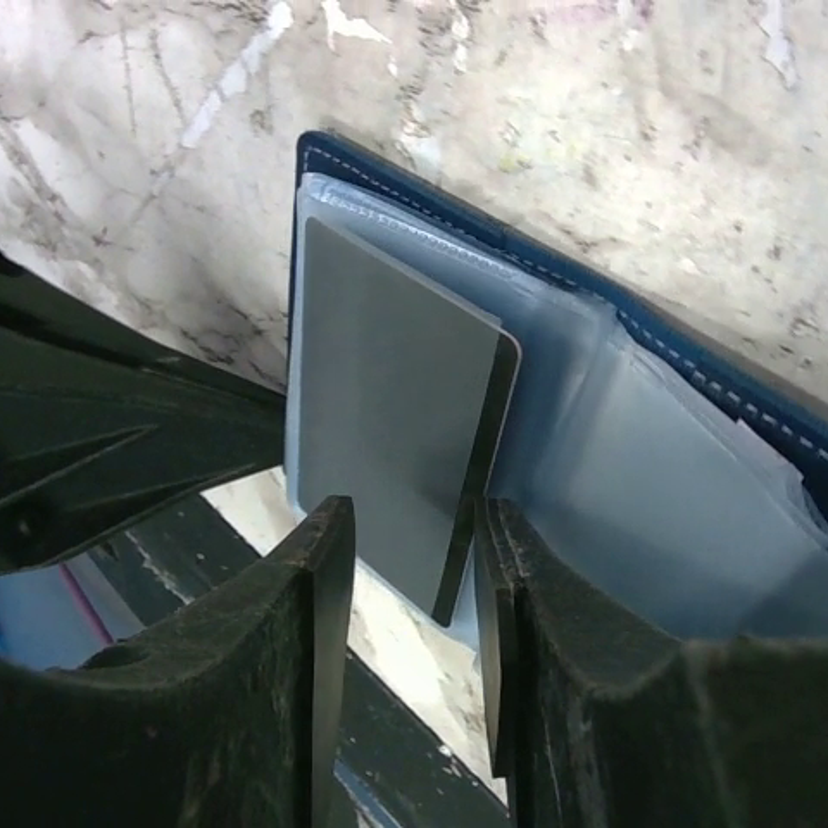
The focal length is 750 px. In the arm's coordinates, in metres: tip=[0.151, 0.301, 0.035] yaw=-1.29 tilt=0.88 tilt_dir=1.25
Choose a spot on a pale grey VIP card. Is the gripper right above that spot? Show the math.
Pale grey VIP card: pixel (411, 357)
Going straight down, the gripper lands at: (451, 492)
Error right in the image ≈ -0.008 m
Error up in the image ≈ 0.028 m
Image right, in the arm's axes = (cos(yaw), sin(yaw)) = (cos(-1.29), sin(-1.29)) = (0.277, -0.961)
Image up, in the arm's axes = (-sin(yaw), cos(yaw)) = (0.961, 0.277)
Move = error right * image right + error up * image up = -0.008 * (0.277, -0.961) + 0.028 * (0.961, 0.277) = (0.025, 0.015) m
Target = tip + move = (0.151, 0.301) + (0.025, 0.015) = (0.176, 0.316) m
Distance to move = sqrt(0.025^2 + 0.015^2) = 0.029 m
Lined up (within 0.02 m)? 0.029 >= 0.02, so no
